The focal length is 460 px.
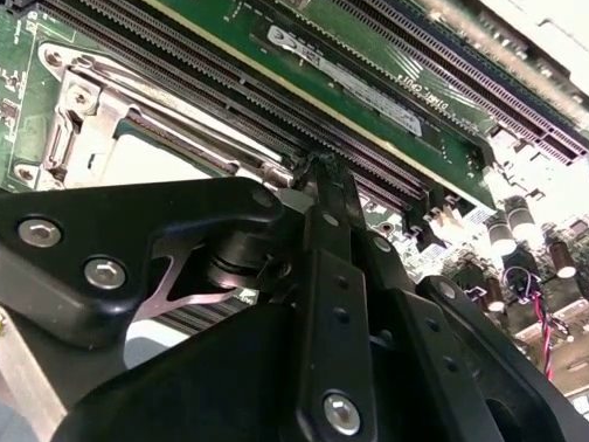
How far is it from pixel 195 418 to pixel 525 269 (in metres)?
0.140

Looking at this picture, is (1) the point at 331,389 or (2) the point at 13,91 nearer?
(1) the point at 331,389

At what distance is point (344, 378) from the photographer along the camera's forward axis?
2.77 inches

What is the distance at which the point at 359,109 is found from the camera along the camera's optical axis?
0.115 metres

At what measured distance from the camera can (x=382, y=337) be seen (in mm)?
95

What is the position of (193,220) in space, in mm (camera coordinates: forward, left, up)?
(96, 21, 0)

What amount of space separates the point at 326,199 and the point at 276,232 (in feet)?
0.083

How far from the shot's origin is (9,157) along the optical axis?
175 mm

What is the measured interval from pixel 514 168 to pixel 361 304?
0.299ft

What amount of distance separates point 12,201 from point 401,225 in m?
0.131

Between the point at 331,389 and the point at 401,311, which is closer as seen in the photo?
the point at 331,389

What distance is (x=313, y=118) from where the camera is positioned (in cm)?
14.3

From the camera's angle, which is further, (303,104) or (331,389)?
(303,104)

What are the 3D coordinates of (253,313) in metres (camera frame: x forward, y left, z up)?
(0.084, 0.007, -0.017)

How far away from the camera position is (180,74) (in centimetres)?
13.7

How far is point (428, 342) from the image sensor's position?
0.086m

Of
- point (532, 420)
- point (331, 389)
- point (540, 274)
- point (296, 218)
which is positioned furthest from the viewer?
point (540, 274)

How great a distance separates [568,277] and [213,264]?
138mm

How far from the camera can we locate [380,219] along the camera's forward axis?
0.173m

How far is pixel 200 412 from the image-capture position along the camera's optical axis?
6.3 cm

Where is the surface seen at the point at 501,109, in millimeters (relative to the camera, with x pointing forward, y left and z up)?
(126, -57, 31)

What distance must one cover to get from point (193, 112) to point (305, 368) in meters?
0.103

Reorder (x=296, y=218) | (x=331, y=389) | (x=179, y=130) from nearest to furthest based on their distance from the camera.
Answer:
(x=331, y=389) < (x=296, y=218) < (x=179, y=130)
